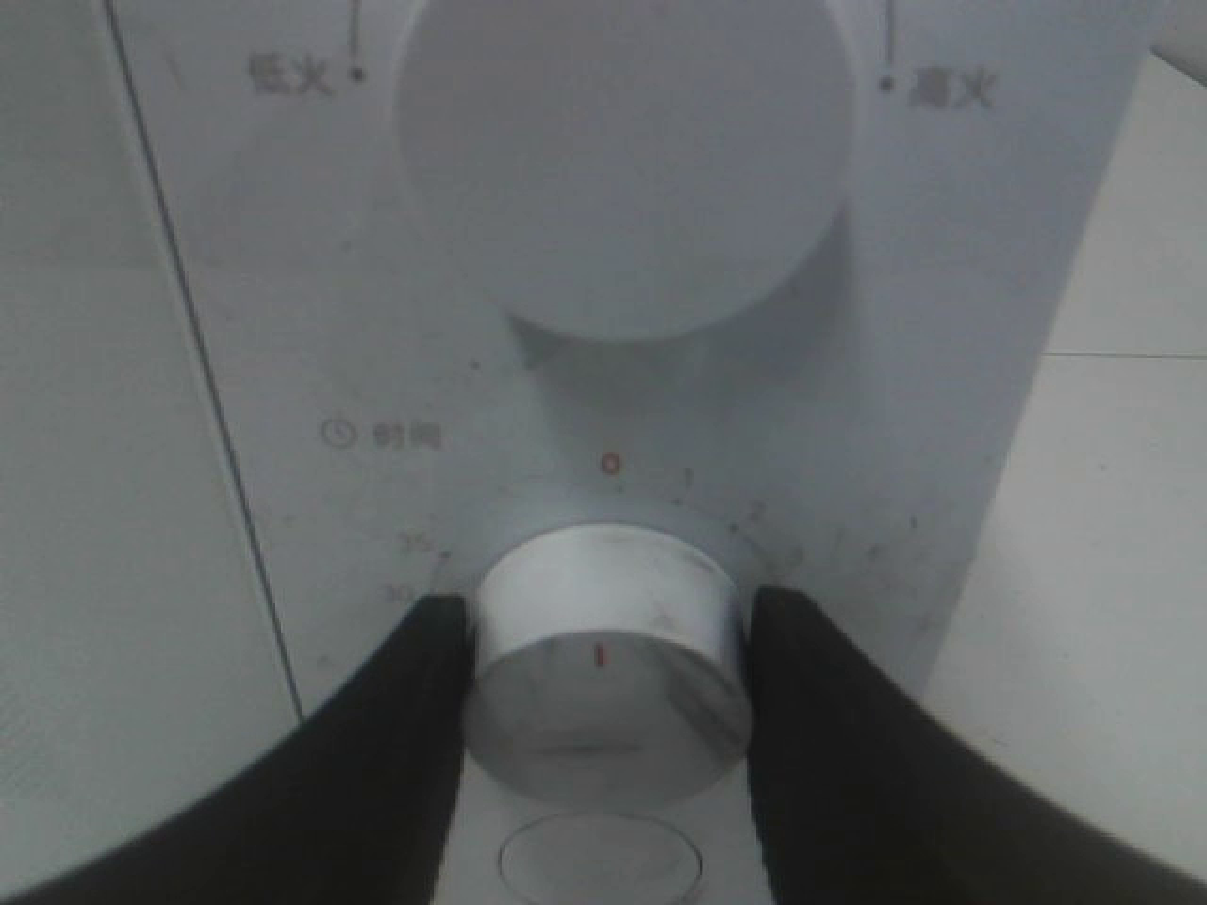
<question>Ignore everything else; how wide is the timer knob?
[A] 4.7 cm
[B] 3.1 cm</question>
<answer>B</answer>
